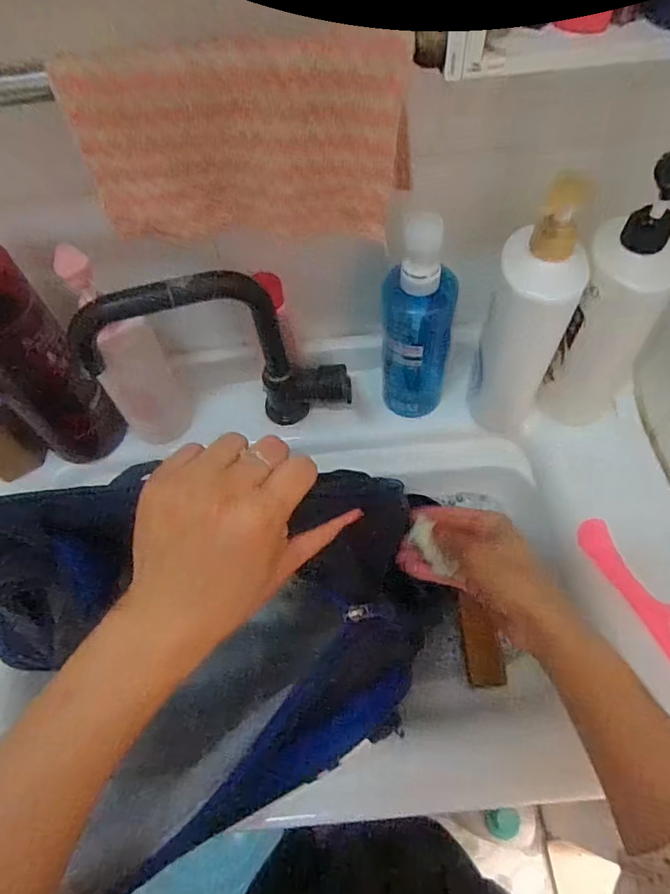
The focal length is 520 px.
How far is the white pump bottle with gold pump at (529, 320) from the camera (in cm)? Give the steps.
Edge pixels: (567, 173), (502, 435)
Actual size ≈ 26.0 cm
Size in the image = √((567 − 502)² + (435 − 173)²) = 270 px
Distance = focal length × actual size / size in the image = 520 × 26.0 / 270 = 50.1 cm
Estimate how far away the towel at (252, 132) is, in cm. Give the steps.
Edge pixels: (50, 84), (409, 80)
Actual size ≈ 23.4 cm
Size in the image = √((409 − 50)² + (84 − 80)²) = 359 px
Distance = focal length × actual size / size in the image = 520 × 23.4 / 359 = 33.9 cm
